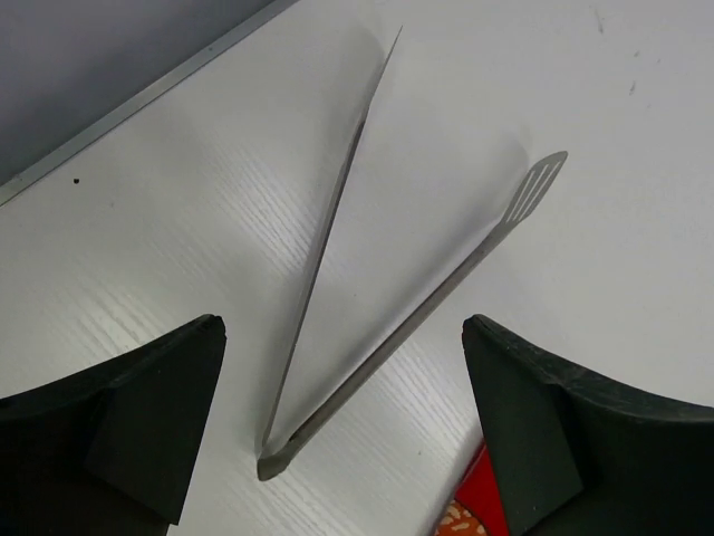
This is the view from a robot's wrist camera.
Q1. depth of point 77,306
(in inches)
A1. I'd say 9 in.

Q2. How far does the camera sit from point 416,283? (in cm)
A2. 28 cm, roughly.

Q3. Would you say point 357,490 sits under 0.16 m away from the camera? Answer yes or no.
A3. No

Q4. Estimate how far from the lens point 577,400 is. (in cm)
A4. Approximately 7 cm.

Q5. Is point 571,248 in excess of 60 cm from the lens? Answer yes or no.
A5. No

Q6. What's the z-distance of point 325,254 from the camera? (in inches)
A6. Point 325,254 sits about 11 in away.

